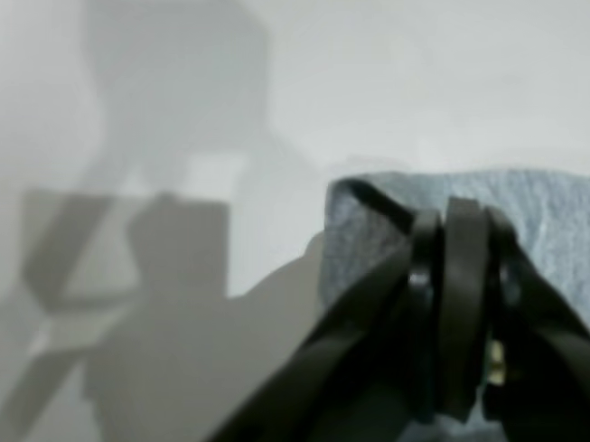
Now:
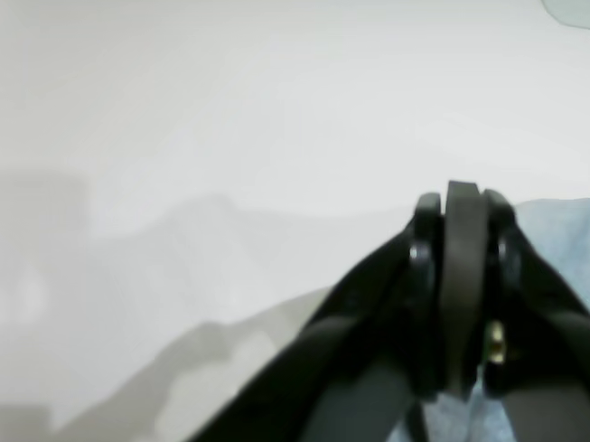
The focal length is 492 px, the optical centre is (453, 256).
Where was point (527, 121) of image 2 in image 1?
out of view
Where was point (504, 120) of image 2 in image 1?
out of view
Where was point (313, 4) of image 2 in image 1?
out of view
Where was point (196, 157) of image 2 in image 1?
out of view
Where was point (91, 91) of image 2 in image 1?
out of view
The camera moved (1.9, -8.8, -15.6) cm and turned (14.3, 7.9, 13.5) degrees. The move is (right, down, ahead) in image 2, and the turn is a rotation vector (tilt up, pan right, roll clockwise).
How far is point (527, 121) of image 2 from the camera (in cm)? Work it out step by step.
Same point in image 1: out of view, so can't triangulate
Estimated depth ≈ 42.3 cm
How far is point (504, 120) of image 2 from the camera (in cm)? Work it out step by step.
Same point in image 1: out of view, so can't triangulate
Estimated depth ≈ 41.4 cm
